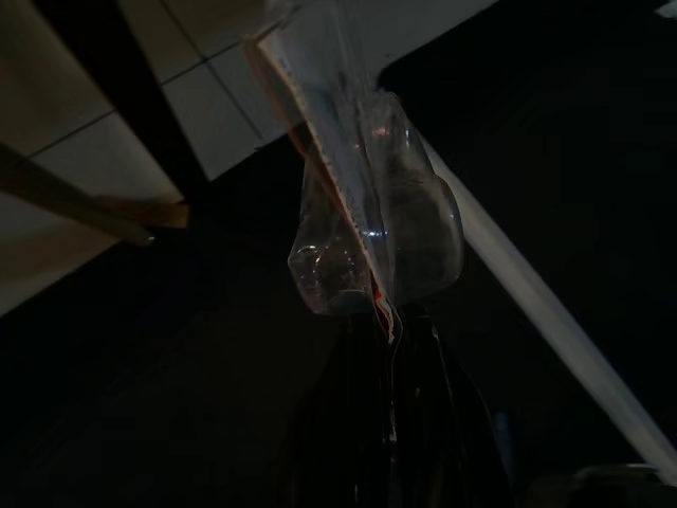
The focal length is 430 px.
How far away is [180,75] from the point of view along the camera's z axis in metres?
0.729

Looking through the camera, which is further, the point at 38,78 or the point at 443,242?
the point at 38,78

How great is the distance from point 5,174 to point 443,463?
1.624ft

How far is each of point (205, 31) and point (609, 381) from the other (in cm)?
91.2

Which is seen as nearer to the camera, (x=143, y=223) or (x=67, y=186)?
(x=67, y=186)

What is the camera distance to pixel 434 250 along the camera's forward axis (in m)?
0.109

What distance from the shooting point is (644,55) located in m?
0.872

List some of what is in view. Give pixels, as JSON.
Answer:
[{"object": "crumpled clear plastic bag", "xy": [370, 228]}]

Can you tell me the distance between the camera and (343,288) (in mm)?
106

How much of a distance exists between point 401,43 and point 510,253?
43.8 centimetres

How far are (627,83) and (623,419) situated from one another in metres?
0.644

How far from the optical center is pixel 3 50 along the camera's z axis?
0.775 meters

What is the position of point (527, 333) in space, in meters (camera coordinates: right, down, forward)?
(0.305, 0.136, 0.703)

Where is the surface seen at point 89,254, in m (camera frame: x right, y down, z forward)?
(-0.385, 0.005, 0.646)

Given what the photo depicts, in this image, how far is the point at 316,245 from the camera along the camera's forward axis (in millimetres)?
112

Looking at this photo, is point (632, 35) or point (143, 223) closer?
point (143, 223)

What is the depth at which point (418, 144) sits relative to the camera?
0.129 meters

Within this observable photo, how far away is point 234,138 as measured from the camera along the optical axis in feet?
2.326
